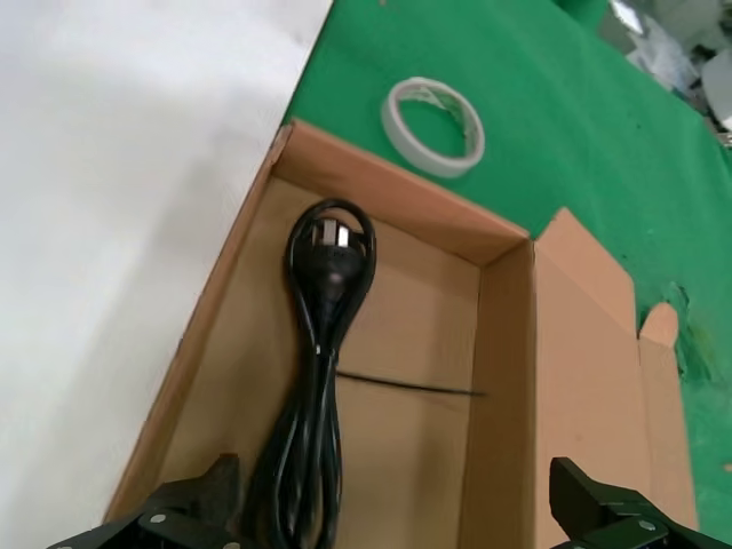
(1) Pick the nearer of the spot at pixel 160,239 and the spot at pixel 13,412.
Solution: spot at pixel 13,412
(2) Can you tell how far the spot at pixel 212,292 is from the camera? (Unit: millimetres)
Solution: 231
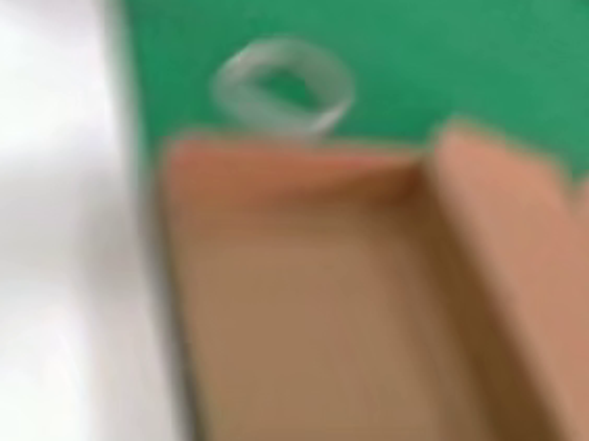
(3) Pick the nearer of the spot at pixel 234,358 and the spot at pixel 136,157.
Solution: spot at pixel 234,358
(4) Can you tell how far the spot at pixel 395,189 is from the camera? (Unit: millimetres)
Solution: 572
